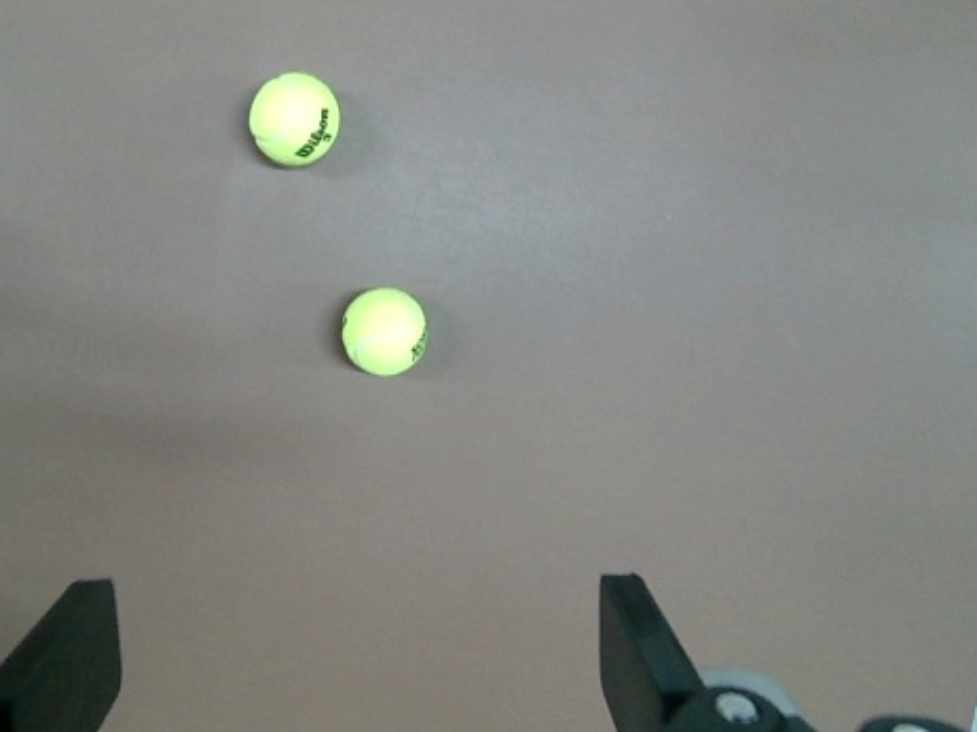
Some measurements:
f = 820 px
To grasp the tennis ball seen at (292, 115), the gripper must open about 7 centimetres.
